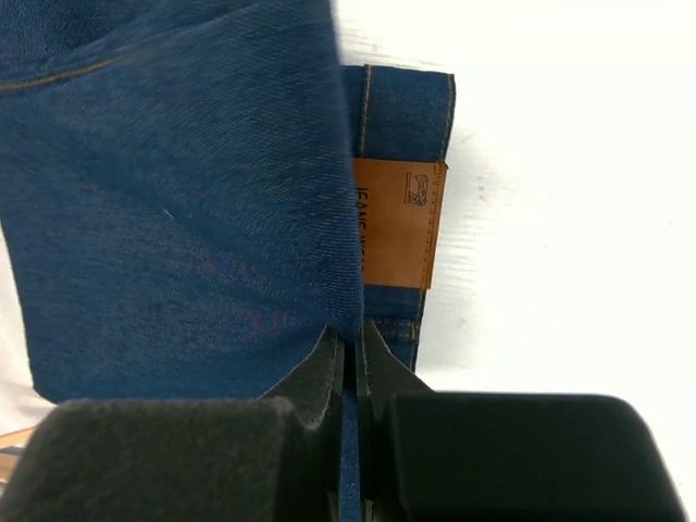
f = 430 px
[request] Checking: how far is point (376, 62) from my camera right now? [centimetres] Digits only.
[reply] 22.0
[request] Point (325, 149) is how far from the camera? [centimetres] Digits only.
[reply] 18.2
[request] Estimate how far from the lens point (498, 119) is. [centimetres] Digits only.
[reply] 22.2
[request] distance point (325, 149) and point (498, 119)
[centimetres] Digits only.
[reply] 10.0
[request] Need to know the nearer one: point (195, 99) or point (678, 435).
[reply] point (195, 99)
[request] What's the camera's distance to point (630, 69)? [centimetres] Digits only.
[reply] 21.0
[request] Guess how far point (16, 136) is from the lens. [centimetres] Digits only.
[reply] 23.4
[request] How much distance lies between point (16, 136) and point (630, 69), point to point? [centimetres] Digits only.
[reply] 32.5
